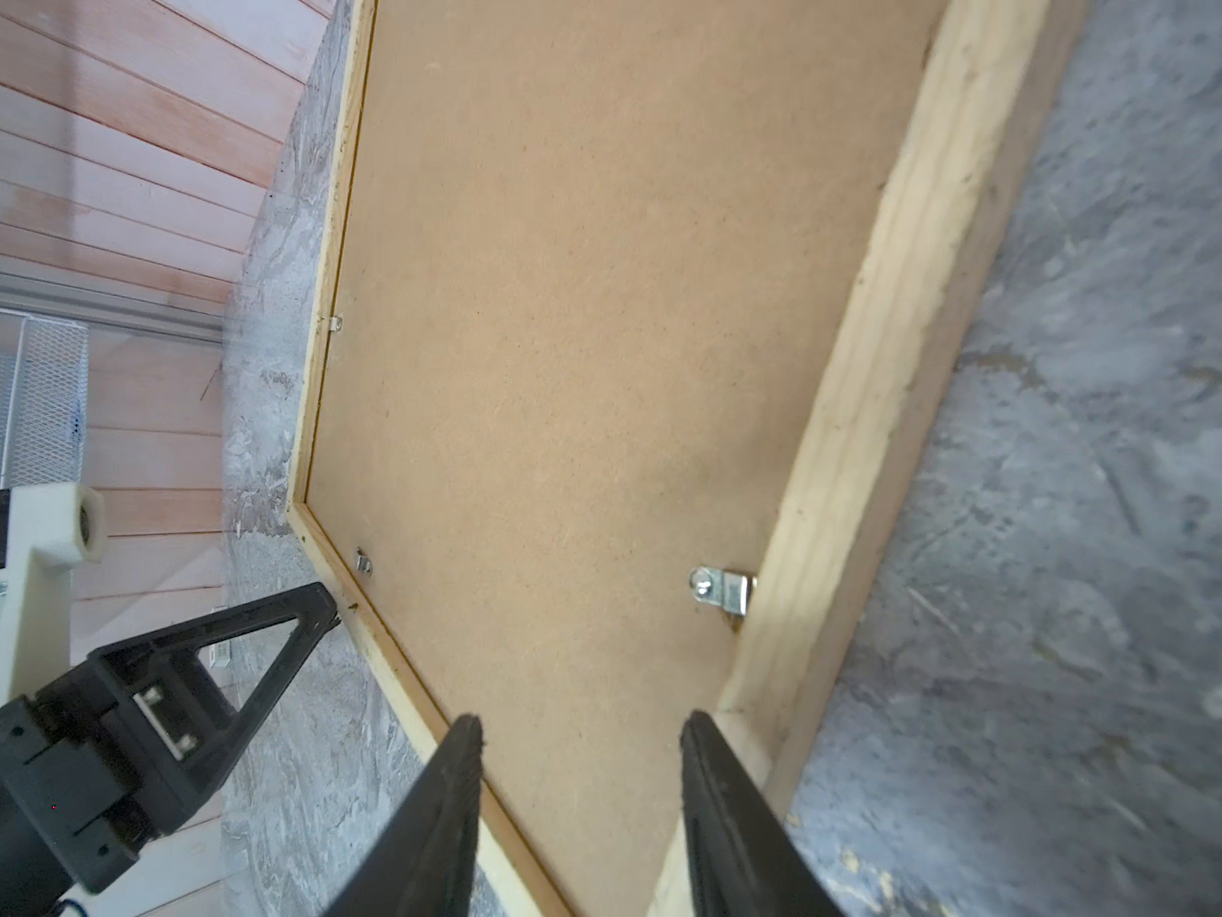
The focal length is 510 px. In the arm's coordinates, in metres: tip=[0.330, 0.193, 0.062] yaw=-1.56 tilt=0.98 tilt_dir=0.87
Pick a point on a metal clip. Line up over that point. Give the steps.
Metal clip: pixel (719, 587)
Going straight down, the gripper lands at: (695, 692)
Gap right in the image ≈ 0.006 m
Gap up in the image ≈ 0.023 m
Image right, in the arm's axes = (cos(yaw), sin(yaw)) = (cos(-1.56), sin(-1.56)) = (0.011, -1.000)
Image up, in the arm's axes = (-sin(yaw), cos(yaw)) = (1.000, 0.011)
Move = gap right · image right + gap up · image up = 0.006 · (0.011, -1.000) + 0.023 · (1.000, 0.011) = (0.023, -0.006) m
New position = tip + move = (0.330, 0.193) + (0.023, -0.006) = (0.353, 0.187) m
Distance to move = √(0.023² + (-0.006)²) = 0.024 m
Already lined up (within 0.02 m)? 0.024 ≥ 0.02, so no
